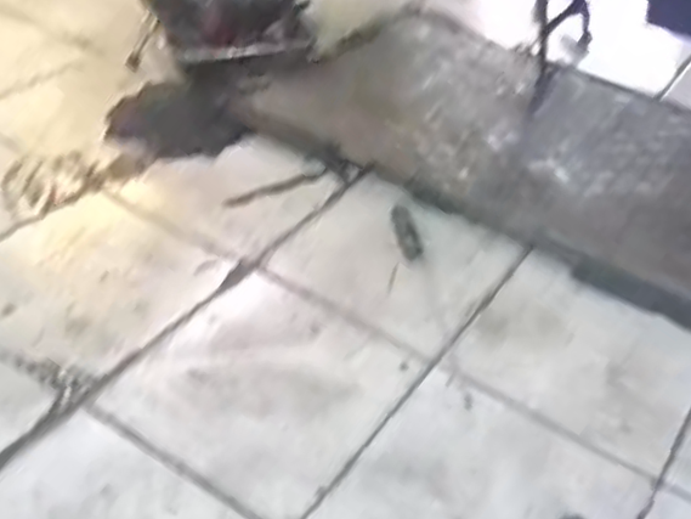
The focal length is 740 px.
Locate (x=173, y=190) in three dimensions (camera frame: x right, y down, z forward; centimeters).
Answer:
(-26.2, -10.2, 119.1)

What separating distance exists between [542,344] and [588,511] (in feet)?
0.901

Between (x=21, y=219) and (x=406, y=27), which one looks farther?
(x=406, y=27)

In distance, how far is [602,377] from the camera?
0.924m

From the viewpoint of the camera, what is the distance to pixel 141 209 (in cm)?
115.2

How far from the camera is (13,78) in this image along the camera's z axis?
1436 mm

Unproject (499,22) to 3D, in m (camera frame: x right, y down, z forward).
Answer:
(0.442, -0.664, 2.176)

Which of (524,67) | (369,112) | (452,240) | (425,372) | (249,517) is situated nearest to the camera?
(249,517)

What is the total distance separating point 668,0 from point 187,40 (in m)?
0.858

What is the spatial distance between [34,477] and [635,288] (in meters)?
0.805

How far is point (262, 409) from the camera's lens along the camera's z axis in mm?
861

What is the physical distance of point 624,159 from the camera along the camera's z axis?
1.342 meters

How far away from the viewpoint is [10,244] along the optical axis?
3.577 ft

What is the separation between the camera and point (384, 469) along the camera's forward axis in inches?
31.36

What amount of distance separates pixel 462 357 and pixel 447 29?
0.994 meters

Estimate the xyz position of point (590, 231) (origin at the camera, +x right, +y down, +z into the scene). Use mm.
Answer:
(371, -42, 1109)

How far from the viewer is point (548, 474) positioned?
2.655ft

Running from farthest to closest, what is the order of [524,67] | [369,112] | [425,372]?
[524,67]
[369,112]
[425,372]

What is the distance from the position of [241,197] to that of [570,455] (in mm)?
633

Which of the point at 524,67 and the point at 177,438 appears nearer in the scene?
the point at 177,438

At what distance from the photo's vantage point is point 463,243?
108.4 cm

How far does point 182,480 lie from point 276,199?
1.665 feet

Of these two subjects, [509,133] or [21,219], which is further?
[509,133]
